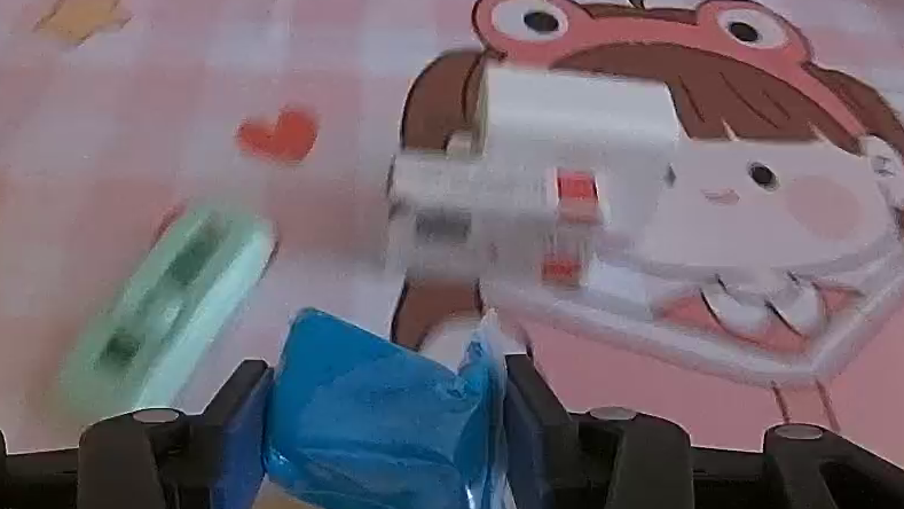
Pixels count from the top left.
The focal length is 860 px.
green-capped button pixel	Not in view
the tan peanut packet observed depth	No tan peanut packet in view
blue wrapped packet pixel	x=378, y=436
